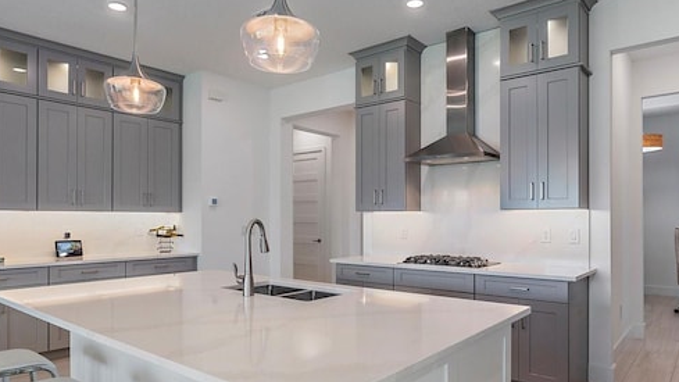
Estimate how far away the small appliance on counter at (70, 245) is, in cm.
470.3
